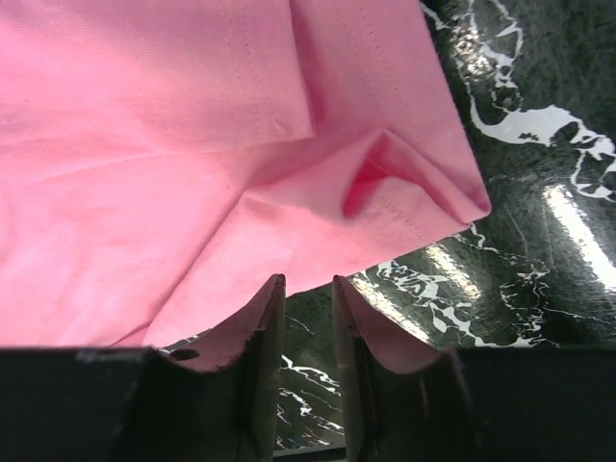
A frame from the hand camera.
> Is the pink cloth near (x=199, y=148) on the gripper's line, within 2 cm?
no
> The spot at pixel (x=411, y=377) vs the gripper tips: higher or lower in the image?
lower
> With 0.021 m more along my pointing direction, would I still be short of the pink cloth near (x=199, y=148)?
yes
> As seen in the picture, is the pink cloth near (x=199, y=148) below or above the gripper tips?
above
